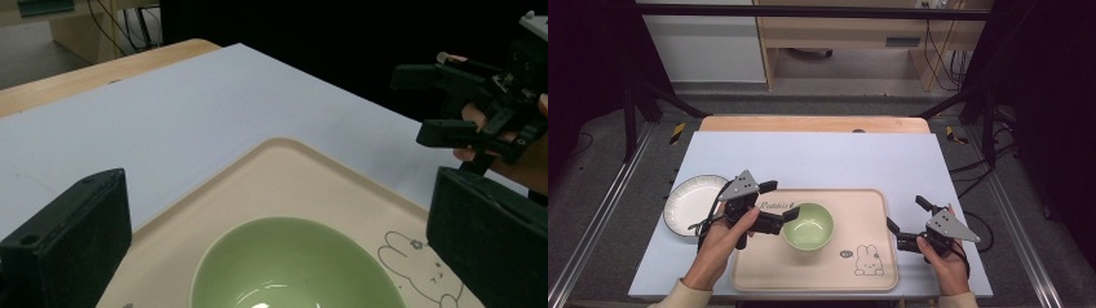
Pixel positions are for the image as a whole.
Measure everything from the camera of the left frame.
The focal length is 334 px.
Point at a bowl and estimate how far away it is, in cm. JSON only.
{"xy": [300, 293], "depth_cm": 24.3}
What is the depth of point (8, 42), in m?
1.729
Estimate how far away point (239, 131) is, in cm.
41.1
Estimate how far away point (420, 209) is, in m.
0.331
